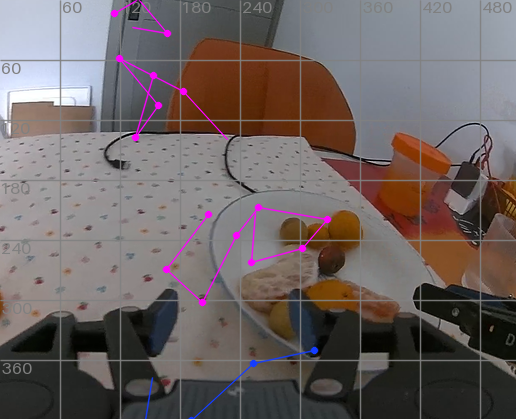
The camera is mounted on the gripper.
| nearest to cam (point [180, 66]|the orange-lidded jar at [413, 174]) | The orange-lidded jar at [413, 174]. |
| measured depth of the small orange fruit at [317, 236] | 29.5 centimeters. |
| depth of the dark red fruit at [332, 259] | 26.8 centimeters. |
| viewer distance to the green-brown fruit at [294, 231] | 29.0 centimeters. |
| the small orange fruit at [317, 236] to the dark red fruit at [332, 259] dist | 3.4 centimeters. |
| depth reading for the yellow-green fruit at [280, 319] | 19.6 centimeters. |
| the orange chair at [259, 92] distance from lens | 71.6 centimeters. |
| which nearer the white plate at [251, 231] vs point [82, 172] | The white plate at [251, 231]. |
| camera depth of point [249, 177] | 40.9 centimeters. |
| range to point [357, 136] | 114.5 centimeters. |
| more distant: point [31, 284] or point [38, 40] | Point [38, 40]. |
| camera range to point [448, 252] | 40.1 centimeters. |
